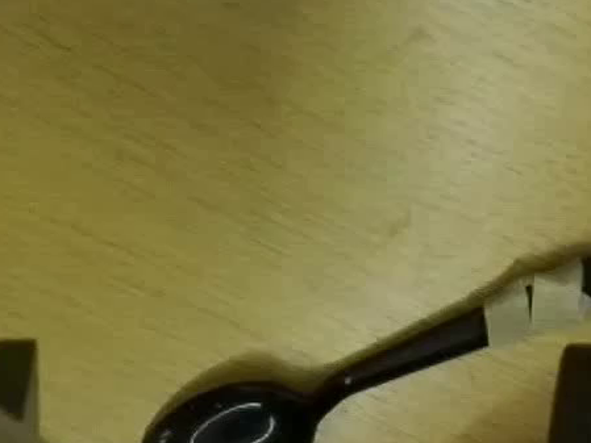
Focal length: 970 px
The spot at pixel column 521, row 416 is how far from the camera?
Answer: About 31.3 centimeters
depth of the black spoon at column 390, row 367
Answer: About 29.8 centimeters
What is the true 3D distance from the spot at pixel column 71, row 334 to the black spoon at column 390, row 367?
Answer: About 9.6 centimeters
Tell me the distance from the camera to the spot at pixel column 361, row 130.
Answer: About 27.9 centimeters
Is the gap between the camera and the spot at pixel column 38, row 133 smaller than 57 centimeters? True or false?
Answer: True
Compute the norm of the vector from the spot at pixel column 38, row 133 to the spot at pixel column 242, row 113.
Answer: About 5.8 centimeters
